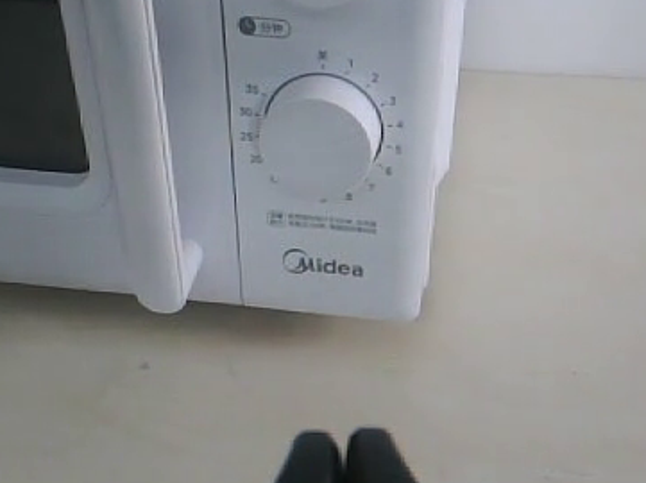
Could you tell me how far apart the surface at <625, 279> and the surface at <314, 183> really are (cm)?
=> 19.2 cm.
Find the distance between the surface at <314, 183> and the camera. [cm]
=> 33.7 cm.
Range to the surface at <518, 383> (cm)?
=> 38.0 cm.
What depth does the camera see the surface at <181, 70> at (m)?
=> 0.342 m.
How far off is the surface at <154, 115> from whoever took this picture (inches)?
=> 12.6 in.
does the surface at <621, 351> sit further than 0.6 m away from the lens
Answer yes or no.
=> No.
